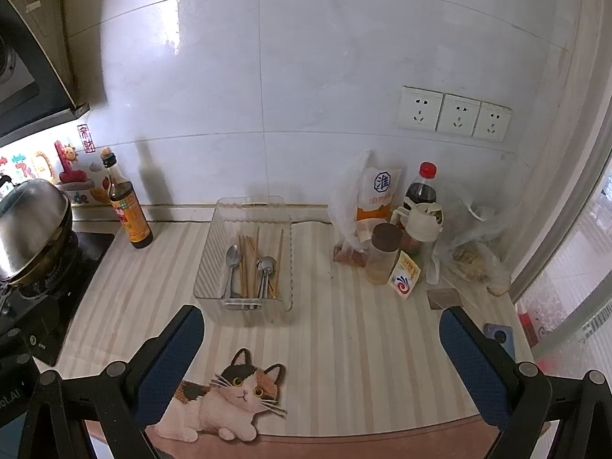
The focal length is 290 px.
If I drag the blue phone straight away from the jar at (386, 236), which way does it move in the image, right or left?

Right

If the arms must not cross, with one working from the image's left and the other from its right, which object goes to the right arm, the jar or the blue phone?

The blue phone

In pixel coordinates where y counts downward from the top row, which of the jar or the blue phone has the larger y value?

The blue phone

